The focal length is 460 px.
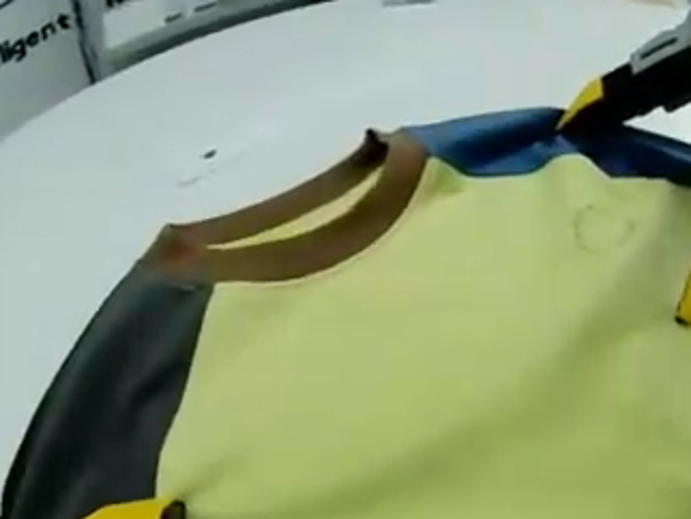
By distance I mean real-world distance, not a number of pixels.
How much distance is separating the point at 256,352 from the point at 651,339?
141mm

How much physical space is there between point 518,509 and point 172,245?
17.3cm

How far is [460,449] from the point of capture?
0.386 ft

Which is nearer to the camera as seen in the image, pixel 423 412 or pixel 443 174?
pixel 423 412

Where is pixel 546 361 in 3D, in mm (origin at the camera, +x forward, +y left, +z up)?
(135, -65, -33)

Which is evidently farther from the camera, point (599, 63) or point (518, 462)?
point (599, 63)

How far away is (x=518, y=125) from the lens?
245 mm

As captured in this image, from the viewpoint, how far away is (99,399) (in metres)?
0.145

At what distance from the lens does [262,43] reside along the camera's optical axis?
0.612 m

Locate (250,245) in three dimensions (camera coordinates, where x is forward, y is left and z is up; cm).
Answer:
(19.2, 4.1, 0.6)

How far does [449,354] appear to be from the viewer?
143 mm

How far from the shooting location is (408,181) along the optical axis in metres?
0.214

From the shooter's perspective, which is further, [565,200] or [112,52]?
[112,52]

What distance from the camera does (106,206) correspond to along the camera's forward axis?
28.3cm

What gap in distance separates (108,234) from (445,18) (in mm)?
590

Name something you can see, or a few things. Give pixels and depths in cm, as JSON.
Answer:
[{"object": "white bench", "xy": [78, 183], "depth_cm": 33.3}, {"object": "sweatshirt", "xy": [486, 419], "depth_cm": 12.3}]

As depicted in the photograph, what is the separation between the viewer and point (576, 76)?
0.366m

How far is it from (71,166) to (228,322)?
1.065ft
